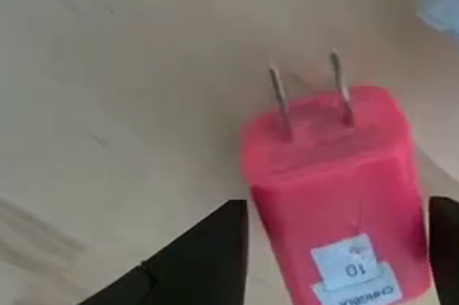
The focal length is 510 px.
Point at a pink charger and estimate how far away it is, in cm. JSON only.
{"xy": [329, 202], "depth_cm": 10.0}
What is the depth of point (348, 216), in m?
0.101
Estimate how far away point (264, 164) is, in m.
0.102
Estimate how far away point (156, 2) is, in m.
0.109
